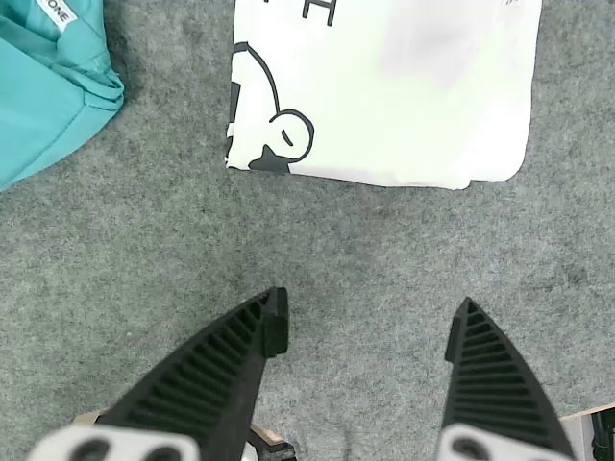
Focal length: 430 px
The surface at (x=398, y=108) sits nine inches from the camera.
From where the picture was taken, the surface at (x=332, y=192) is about ten inches away.
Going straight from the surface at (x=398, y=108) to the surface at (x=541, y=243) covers five inches.
